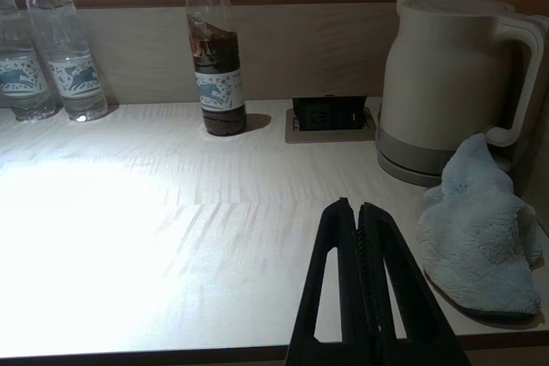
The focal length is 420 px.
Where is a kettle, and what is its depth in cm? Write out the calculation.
Pixel: (449, 55)
Edges: (384, 82), (539, 104)
Size in pixels = sqrt((539 - 384)^2 + (104 - 82)^2) = 157 px
Physical size ≈ 16.8 cm
Distance = focal length * physical size / size in pixels = 420 * 16.8 / 157 = 44.9 cm
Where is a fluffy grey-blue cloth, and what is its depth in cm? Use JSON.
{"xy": [481, 252], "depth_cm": 33.9}
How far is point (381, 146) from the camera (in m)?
0.524
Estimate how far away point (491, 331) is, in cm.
32.4
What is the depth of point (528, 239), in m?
0.367
